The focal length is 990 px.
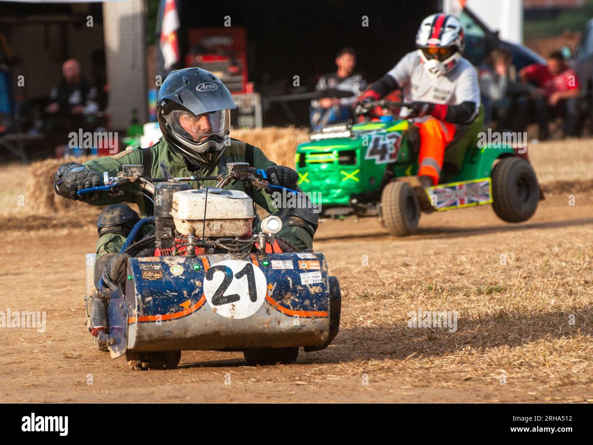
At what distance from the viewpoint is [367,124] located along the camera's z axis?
31.5 feet

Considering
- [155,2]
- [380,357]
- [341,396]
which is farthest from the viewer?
[155,2]

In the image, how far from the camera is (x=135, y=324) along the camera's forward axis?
4.15 meters

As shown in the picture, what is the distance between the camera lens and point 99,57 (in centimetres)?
1927

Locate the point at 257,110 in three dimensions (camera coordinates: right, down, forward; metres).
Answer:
(-0.66, -1.91, 16.84)

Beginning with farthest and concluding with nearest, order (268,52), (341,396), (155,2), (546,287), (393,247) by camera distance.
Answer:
(268,52), (155,2), (393,247), (546,287), (341,396)

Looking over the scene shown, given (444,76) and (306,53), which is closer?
(444,76)

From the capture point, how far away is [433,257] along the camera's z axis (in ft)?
26.4

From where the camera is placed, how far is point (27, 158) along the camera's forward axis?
1778cm

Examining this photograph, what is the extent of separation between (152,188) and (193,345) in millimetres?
785

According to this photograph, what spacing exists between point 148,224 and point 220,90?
75 cm

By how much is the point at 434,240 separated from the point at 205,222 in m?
5.42

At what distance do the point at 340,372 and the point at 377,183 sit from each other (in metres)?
4.97

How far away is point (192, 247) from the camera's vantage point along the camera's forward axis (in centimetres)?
431

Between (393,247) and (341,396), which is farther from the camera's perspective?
(393,247)

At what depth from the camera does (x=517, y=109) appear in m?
18.7

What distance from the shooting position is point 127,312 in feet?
14.1

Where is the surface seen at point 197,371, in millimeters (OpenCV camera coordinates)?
(-471, 706, 4676)

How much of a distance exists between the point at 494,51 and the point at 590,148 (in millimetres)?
2833

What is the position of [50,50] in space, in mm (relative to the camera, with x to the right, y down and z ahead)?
(-5338, -3731, 21409)

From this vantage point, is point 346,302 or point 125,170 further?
point 346,302

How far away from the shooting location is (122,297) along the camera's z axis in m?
4.41

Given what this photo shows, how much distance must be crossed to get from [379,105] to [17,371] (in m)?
5.39
